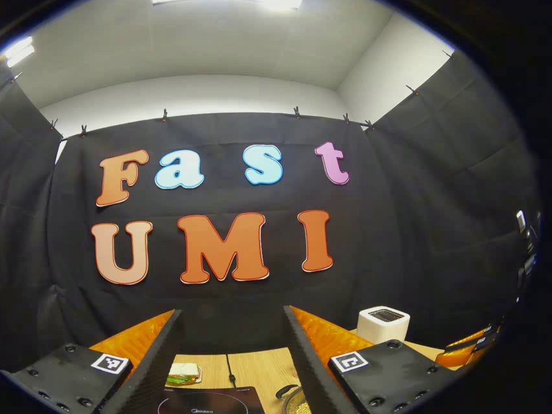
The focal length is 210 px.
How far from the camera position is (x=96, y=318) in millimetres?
528

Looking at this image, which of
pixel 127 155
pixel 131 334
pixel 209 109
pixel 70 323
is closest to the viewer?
pixel 131 334

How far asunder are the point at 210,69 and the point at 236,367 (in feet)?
10.27

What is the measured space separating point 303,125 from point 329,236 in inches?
29.17

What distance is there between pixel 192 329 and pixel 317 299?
541 mm

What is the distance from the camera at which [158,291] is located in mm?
648

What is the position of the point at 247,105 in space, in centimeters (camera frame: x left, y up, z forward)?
(25.3, 132.9, 209.2)

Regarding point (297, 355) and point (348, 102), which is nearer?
point (297, 355)

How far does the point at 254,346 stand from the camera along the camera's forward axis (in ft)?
2.28

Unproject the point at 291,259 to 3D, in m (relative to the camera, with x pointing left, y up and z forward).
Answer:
(-0.070, -0.242, 0.819)

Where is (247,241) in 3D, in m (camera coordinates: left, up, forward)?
(0.112, -0.157, 0.800)

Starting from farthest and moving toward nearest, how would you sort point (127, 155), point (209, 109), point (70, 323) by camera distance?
point (209, 109) > point (127, 155) > point (70, 323)

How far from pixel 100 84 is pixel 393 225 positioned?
3.46 metres

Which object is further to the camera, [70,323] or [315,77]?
[315,77]

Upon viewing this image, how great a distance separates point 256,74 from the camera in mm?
2209

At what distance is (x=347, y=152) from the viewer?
111.1cm

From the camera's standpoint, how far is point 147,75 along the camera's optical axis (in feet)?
5.73

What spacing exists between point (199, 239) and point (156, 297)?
1.097 ft

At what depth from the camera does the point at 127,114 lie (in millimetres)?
1588

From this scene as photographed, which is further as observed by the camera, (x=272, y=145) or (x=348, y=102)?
(x=348, y=102)

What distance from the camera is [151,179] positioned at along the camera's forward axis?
31.93 inches

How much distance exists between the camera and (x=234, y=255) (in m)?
0.77

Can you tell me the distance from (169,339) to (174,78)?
289.7 cm
